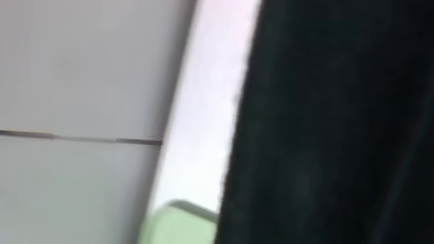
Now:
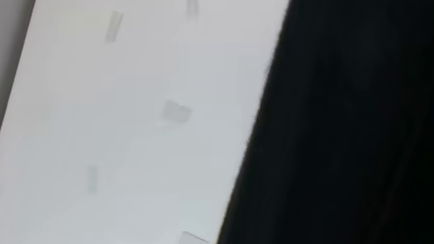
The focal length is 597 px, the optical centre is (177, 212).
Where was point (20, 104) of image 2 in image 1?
out of view
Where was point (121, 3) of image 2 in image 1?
out of view
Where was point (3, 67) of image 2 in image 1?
out of view
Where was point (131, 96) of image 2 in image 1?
out of view
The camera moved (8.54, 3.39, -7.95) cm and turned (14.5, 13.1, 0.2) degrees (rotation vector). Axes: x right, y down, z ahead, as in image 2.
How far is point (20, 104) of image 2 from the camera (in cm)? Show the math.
In image 1: out of view, so can't triangulate
Depth by eye ≈ 67.0 cm
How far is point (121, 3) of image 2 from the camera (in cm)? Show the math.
In image 1: out of view, so can't triangulate
Depth by eye ≈ 62.5 cm
